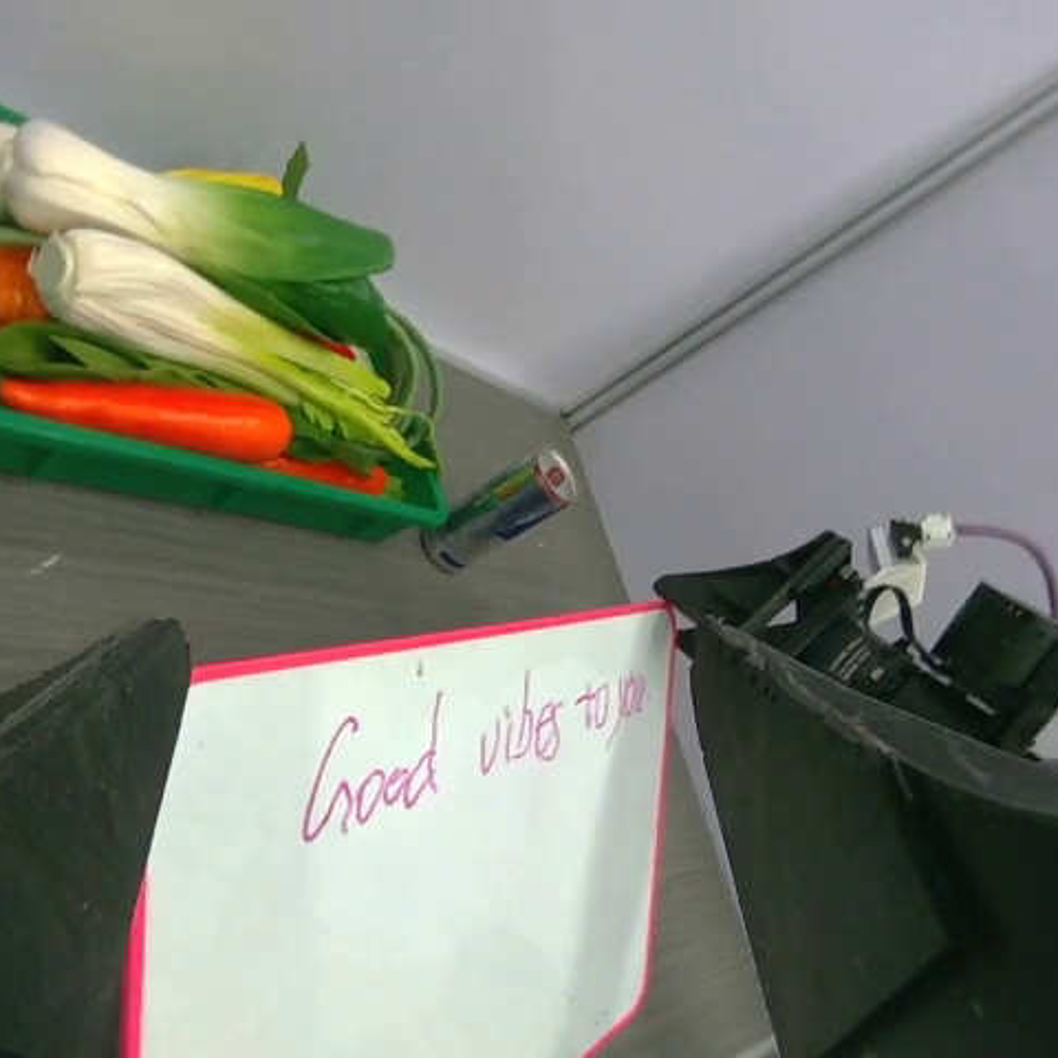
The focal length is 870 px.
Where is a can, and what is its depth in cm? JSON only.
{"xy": [534, 486], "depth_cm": 68.4}
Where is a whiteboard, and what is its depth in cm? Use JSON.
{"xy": [406, 847], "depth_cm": 39.9}
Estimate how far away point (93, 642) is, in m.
0.479
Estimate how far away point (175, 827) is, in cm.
30.1
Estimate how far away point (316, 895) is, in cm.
35.6
